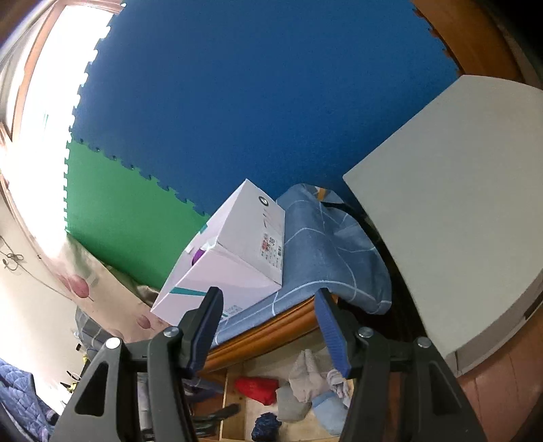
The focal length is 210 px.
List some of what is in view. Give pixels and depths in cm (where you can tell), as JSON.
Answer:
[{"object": "drawer", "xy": [237, 426]}, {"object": "grey cabinet", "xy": [457, 210]}, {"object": "red roll", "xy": [256, 387], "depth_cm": 41.2}]

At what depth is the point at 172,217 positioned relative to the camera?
2.282 feet

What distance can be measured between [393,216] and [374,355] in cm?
23.3

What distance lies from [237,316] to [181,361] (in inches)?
10.88

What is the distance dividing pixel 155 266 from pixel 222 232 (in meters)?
0.76

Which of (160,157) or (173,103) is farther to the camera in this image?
(160,157)

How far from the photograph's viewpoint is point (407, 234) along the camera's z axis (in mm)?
210

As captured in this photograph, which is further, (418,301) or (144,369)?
(418,301)

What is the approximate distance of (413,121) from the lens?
12.47 inches

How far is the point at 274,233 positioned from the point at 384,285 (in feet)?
0.70

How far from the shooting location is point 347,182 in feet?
1.31

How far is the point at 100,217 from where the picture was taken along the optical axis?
691mm

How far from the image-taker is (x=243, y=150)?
54.2 cm

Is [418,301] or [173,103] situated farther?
[173,103]

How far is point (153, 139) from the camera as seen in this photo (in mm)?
512

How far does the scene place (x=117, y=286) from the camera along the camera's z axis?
777 millimetres

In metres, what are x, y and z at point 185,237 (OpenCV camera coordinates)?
(-0.311, 0.011, 0.752)

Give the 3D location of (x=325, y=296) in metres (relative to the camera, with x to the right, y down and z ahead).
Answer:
(0.032, 0.034, 0.108)
